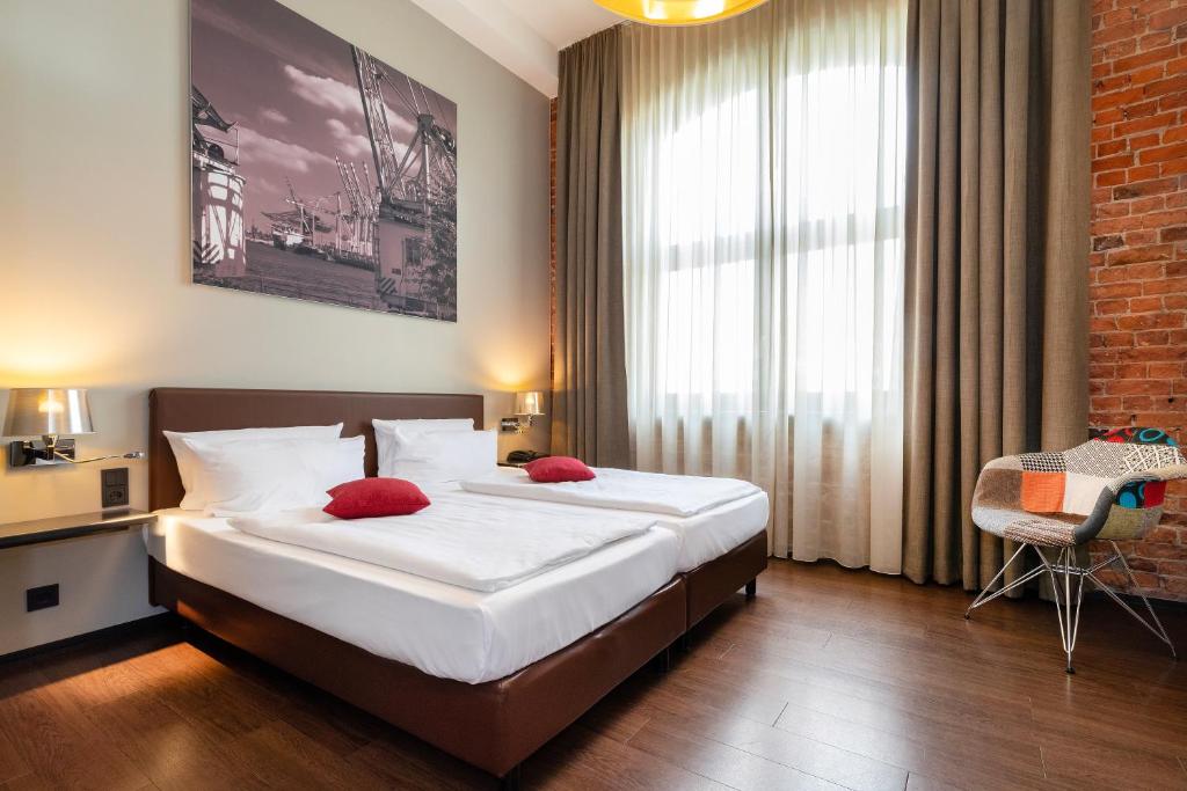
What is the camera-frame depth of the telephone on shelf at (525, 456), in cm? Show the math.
Opposite edges: (506, 455), (550, 455)
Real size parallel to the image plane: about 33.4 cm
Size in the image = 550 - 506 = 44 px
Focal length: about 580 px
Distance = focal length * real size / size in the image = 580 * 33.4 / 44 = 440.3 cm
